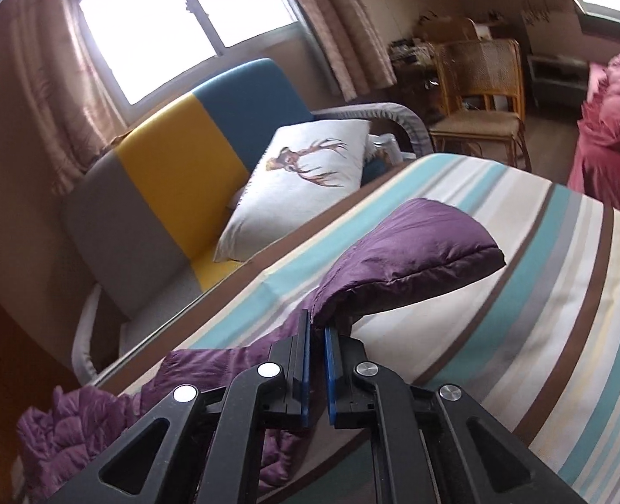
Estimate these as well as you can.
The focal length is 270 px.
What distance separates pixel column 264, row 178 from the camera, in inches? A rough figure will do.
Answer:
About 25 in.
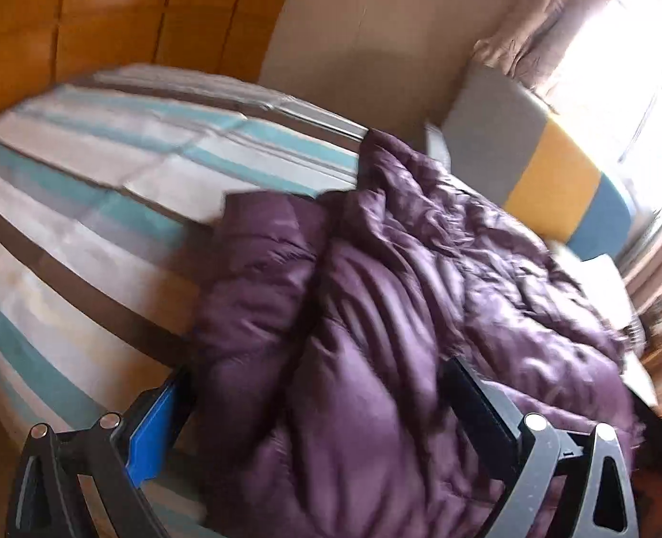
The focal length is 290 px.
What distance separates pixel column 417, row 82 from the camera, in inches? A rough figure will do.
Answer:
About 44 in.
